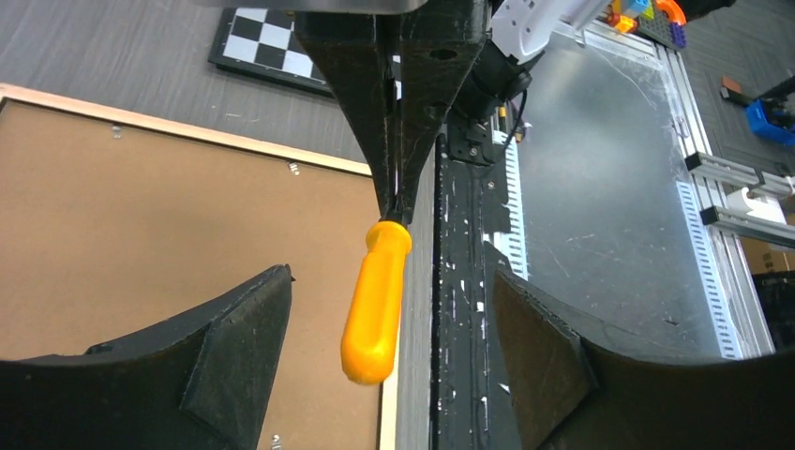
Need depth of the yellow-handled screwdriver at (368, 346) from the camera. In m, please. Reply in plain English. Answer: The distance from the camera to the yellow-handled screwdriver is 0.111 m.
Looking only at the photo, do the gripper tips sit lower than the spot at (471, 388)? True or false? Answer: False.
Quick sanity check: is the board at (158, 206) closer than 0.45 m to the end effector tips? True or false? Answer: True
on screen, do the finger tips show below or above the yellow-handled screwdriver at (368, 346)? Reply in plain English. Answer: The finger tips appear above the yellow-handled screwdriver at (368, 346) in the photo.
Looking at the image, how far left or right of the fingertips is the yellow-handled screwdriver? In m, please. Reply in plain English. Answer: Compared with the fingertips, the yellow-handled screwdriver sits off to the side by 0.005 m to the left.
